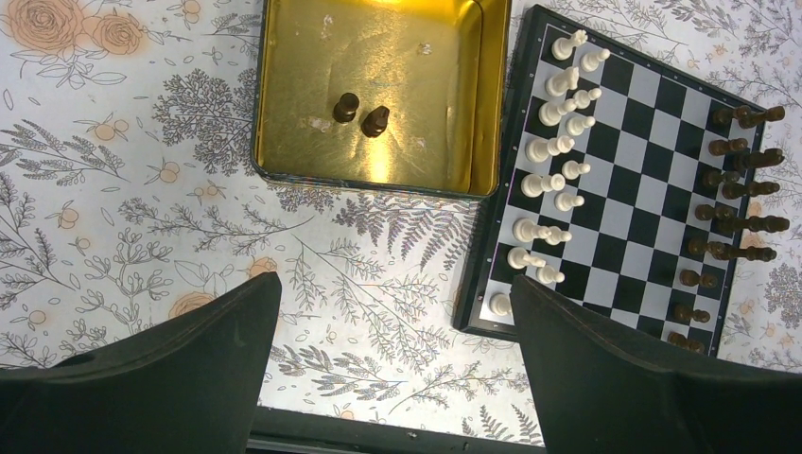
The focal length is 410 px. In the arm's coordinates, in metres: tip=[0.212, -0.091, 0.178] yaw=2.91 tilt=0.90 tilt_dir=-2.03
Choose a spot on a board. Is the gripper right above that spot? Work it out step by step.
Board: pixel (622, 260)
Going straight down, the gripper lands at: (339, 254)
Gap right in the image: about 0.253 m
Gap up in the image: about -0.008 m
Image right, in the arm's axes = (cos(yaw), sin(yaw)) = (cos(2.91), sin(2.91)) = (-0.973, 0.230)
Image up, in the arm's axes = (-sin(yaw), cos(yaw)) = (-0.230, -0.973)
Move = gap right * image right + gap up * image up = 0.253 * (-0.973, 0.230) + (-0.008) * (-0.230, -0.973) = (-0.244, 0.066) m
New position = tip + move = (0.212, -0.091) + (-0.244, 0.066) = (-0.032, -0.025) m
Length of the move = sqrt((-0.244)^2 + 0.066^2) = 0.253 m
Lined up (within 0.02 m)? 0.253 >= 0.02, so no
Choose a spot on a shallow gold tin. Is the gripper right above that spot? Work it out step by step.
Shallow gold tin: pixel (408, 52)
Going straight down, the gripper lands at: (339, 254)
Gap right in the image: about 0.053 m
Gap up in the image: about 0.160 m
Image right, in the arm's axes = (cos(yaw), sin(yaw)) = (cos(2.91), sin(2.91)) = (-0.973, 0.230)
Image up, in the arm's axes = (-sin(yaw), cos(yaw)) = (-0.230, -0.973)
Move = gap right * image right + gap up * image up = 0.053 * (-0.973, 0.230) + 0.160 * (-0.230, -0.973) = (-0.088, -0.143) m
New position = tip + move = (0.212, -0.091) + (-0.088, -0.143) = (0.124, -0.234) m
Length of the move = sqrt((-0.088)^2 + (-0.143)^2) = 0.168 m
Lined up (within 0.02 m)? 0.168 >= 0.02, so no
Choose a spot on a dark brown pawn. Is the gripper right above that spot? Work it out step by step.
Dark brown pawn: pixel (720, 147)
Going straight down, the gripper lands at: (339, 254)
Gap right in the image: about 0.361 m
Gap up in the image: about 0.100 m
Image right, in the arm's axes = (cos(yaw), sin(yaw)) = (cos(2.91), sin(2.91)) = (-0.973, 0.230)
Image up, in the arm's axes = (-sin(yaw), cos(yaw)) = (-0.230, -0.973)
Move = gap right * image right + gap up * image up = 0.361 * (-0.973, 0.230) + 0.100 * (-0.230, -0.973) = (-0.374, -0.014) m
New position = tip + move = (0.212, -0.091) + (-0.374, -0.014) = (-0.162, -0.105) m
Length of the move = sqrt((-0.374)^2 + (-0.014)^2) = 0.374 m
Lined up (within 0.02 m)? 0.374 >= 0.02, so no
